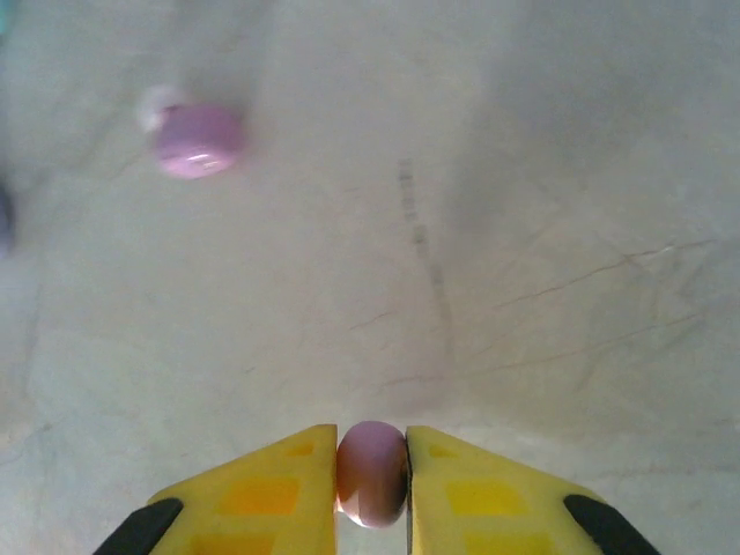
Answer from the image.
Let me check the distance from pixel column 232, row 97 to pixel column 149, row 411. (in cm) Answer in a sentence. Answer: In the real scene, pixel column 232, row 97 and pixel column 149, row 411 are separated by 11.0 cm, point to point.
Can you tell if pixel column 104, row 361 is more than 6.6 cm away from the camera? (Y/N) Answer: Y
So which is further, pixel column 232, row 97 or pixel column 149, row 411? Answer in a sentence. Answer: Comparing pixel column 232, row 97 with pixel column 149, row 411, the object at greater depth is pixel column 149, row 411.
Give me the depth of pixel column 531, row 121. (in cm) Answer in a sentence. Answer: The depth of pixel column 531, row 121 is 8.2 cm.
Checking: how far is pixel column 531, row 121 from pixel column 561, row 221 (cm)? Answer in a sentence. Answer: Going straight from pixel column 531, row 121 to pixel column 561, row 221 covers 1.9 cm.
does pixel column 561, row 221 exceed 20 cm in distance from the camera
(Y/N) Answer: N
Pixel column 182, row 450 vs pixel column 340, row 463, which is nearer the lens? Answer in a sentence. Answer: Between pixel column 182, row 450 and pixel column 340, row 463, the one more in the foreground is pixel column 340, row 463.
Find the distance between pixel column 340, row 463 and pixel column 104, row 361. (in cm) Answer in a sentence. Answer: Between pixel column 340, row 463 and pixel column 104, row 361, the distance is 11.6 cm.
